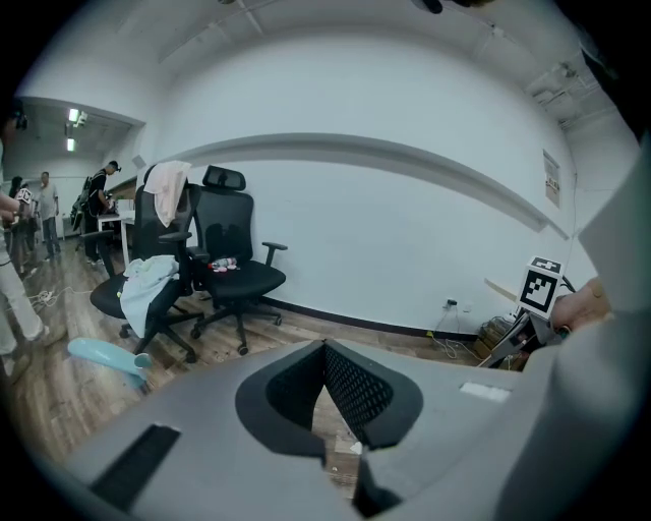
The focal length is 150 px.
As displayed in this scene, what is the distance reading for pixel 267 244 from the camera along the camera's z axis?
1.15 m

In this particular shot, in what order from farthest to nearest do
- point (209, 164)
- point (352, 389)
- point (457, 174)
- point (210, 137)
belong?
point (209, 164), point (210, 137), point (457, 174), point (352, 389)

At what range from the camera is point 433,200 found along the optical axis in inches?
39.11

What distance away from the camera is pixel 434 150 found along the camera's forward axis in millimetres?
791

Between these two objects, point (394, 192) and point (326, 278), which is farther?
point (326, 278)

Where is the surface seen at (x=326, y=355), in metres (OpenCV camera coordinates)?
(0.001, 0.066, 0.098)

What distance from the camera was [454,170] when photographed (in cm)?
89.2

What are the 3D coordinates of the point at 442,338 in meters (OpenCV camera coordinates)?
(1.169, 0.762, 1.218)

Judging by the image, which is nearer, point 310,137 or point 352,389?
point 352,389

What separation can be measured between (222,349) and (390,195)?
1.58 metres

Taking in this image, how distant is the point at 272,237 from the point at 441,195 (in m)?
1.43

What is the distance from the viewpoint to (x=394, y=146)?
2.869 feet

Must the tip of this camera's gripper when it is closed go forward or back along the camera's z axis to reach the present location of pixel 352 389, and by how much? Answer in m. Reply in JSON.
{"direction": "back", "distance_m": 0.038}

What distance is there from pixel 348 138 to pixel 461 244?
1.21m

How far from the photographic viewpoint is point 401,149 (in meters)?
0.88

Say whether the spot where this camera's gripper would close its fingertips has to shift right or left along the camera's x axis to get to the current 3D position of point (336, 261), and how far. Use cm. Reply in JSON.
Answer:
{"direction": "right", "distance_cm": 8.0}

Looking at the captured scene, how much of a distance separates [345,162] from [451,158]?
0.78 metres

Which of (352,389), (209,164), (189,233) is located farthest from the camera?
(209,164)

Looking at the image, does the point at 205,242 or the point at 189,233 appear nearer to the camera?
the point at 189,233

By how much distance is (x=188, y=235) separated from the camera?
61.5 centimetres

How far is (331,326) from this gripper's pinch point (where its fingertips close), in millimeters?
1288

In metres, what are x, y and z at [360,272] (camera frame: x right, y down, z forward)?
(0.284, 0.084, 1.217)

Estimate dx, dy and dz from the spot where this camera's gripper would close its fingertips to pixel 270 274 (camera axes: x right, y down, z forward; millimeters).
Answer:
(-396, 34, 939)

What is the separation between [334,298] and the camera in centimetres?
131.1

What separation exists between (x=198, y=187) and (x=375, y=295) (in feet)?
5.04

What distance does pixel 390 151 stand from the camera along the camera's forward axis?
0.95 metres

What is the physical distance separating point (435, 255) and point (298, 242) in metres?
1.12
